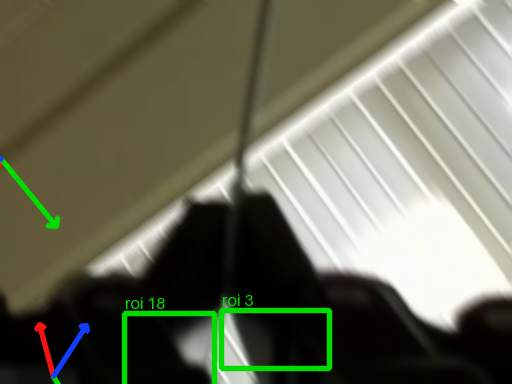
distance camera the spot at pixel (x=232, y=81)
about 81.7 cm
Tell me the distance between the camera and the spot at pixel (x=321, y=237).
about 79.4 cm
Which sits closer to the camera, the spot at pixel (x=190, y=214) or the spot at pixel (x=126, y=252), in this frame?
the spot at pixel (x=190, y=214)
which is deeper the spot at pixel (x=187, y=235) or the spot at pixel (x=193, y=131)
the spot at pixel (x=193, y=131)
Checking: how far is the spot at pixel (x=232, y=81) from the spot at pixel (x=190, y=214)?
about 66.7 cm
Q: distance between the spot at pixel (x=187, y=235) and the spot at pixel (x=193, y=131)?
about 67.6 cm
